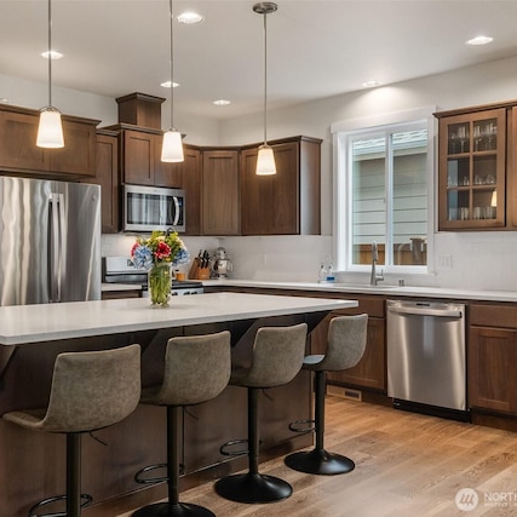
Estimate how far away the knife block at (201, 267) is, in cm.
689.1
